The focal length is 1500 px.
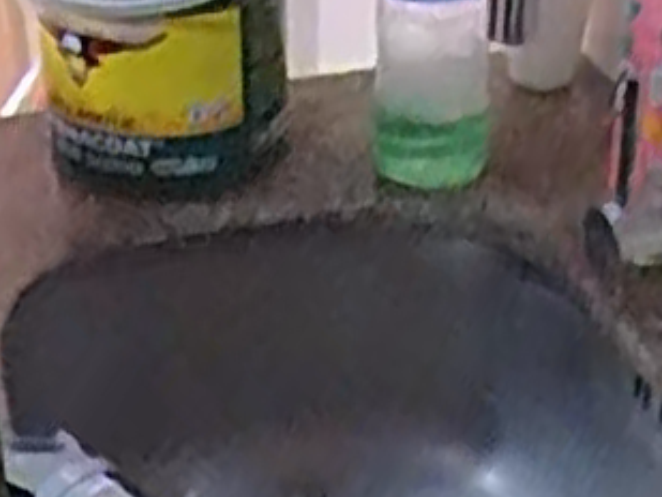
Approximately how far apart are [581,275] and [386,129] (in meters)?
0.183

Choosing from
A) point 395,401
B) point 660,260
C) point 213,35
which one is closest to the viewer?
point 660,260

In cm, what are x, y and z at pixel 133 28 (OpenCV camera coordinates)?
(-12.3, -13.7, 93.6)

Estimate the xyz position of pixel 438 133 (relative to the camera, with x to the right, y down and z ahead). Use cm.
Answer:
(7.3, -7.8, 101.3)

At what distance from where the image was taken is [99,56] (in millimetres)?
946

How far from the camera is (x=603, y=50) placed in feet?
3.828

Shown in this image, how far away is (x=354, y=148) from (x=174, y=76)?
6.27 inches

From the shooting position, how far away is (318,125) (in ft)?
3.572

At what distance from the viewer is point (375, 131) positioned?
102.9 centimetres

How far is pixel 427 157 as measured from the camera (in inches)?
39.79

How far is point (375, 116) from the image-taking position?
3.357 ft

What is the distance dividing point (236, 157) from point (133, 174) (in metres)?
0.067

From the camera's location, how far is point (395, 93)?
1013mm

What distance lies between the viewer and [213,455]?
1079 mm

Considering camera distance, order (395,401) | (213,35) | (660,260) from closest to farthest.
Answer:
(660,260), (213,35), (395,401)

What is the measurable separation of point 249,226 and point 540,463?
0.253m

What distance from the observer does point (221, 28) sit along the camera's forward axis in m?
0.937

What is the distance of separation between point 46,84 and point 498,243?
312 mm

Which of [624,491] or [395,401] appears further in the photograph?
[395,401]

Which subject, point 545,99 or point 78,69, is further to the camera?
point 545,99

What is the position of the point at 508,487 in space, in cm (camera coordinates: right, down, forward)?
(12.2, 16.4, 103.1)

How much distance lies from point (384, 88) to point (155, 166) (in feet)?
0.551
